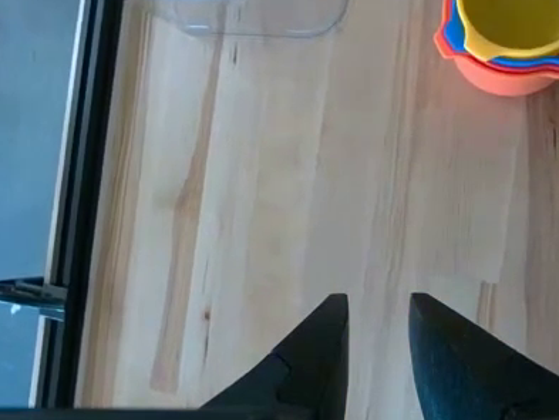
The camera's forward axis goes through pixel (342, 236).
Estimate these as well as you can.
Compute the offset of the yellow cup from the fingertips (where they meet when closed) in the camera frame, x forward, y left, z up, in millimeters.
(150, -95, 145)

